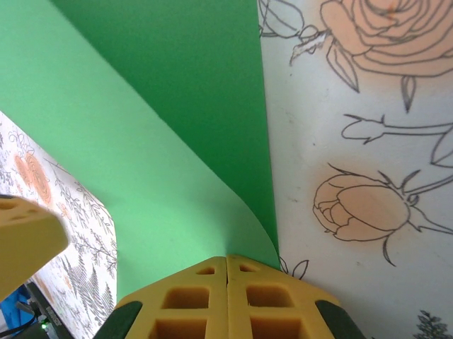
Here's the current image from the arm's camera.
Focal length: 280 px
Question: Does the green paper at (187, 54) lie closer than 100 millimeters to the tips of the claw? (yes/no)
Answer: yes

